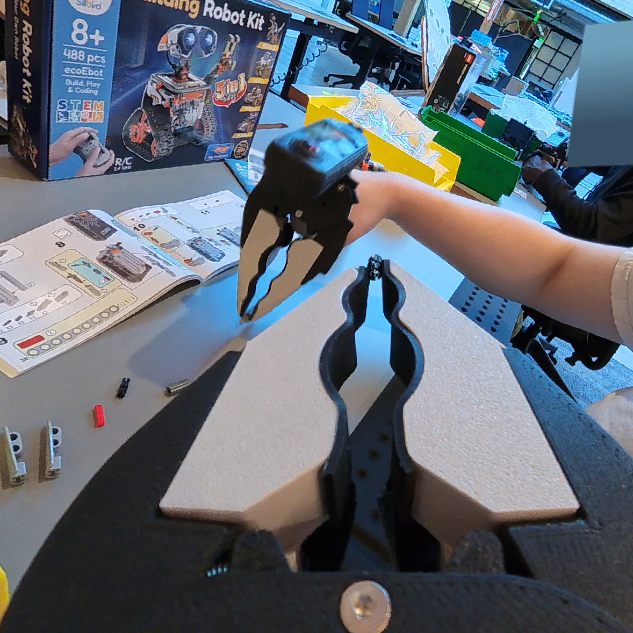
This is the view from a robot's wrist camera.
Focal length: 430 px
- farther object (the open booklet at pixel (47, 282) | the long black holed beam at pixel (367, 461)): the open booklet
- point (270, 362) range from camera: 9.5 cm
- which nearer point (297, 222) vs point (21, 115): point (297, 222)
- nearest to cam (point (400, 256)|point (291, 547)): point (291, 547)
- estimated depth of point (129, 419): 32.6 cm
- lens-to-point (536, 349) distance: 169.4 cm
